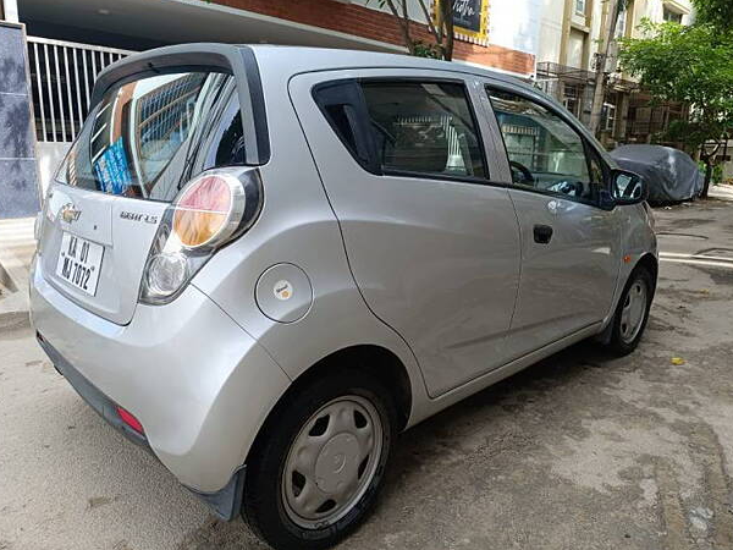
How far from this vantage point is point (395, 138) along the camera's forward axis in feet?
7.10

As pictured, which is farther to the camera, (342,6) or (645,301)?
(342,6)

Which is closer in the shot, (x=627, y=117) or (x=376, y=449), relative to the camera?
(x=376, y=449)

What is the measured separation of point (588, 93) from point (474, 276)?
19.0 metres

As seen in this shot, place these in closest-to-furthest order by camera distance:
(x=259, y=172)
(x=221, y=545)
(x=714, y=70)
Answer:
(x=259, y=172) → (x=221, y=545) → (x=714, y=70)

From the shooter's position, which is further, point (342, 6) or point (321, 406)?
point (342, 6)

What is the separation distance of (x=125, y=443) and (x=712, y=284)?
5.86 m

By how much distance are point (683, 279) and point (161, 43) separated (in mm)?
10217

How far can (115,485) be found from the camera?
2369 mm

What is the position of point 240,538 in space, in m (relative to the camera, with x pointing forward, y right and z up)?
(2.09, -0.46, -0.96)

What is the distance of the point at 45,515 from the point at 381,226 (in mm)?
1682

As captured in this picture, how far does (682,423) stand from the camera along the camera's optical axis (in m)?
3.03

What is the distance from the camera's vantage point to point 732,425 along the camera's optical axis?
301 cm

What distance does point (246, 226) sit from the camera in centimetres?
166

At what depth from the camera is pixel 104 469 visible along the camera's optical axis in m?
2.47

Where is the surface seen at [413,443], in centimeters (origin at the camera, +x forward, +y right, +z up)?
(278, 23, -80)

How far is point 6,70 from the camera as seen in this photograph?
662 cm

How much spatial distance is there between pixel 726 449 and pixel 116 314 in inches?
109

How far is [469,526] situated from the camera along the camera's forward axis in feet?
7.15

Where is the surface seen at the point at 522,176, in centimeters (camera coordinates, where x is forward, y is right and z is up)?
(277, 75, 47)

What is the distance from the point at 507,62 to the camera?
14.4 meters

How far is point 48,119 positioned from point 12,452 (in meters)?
5.86

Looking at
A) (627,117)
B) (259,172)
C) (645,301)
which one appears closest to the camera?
(259,172)
